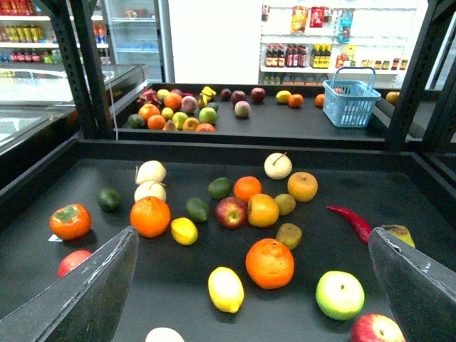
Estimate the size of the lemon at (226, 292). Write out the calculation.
Physical size ≈ 8.2 cm
Edges: (226, 267), (226, 311)
Size in the image = 311 − 267 = 44 px
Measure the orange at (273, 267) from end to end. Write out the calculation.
Physical size ≈ 10.0 cm
Edges: (252, 246), (288, 282)
Size in the image = √((288 − 252)² + (282 − 246)²) = 51 px
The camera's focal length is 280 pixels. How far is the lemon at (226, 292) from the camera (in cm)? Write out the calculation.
Depth = focal length × physical size ÷ size in the image = 280 × 8.2 ÷ 44 = 52.2 cm
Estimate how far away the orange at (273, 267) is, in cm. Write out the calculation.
Depth = focal length × physical size ÷ size in the image = 280 × 10.0 ÷ 51 = 54.9 cm
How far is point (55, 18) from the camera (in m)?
0.85
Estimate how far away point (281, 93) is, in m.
1.71
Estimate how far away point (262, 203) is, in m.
0.73
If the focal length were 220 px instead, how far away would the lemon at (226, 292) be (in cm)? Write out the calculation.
Depth = focal length × physical size ÷ size in the image = 220 × 8.2 ÷ 44 = 41.0 cm
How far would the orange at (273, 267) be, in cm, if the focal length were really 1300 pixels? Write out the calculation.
Depth = focal length × physical size ÷ size in the image = 1300 × 10.0 ÷ 51 = 254.9 cm
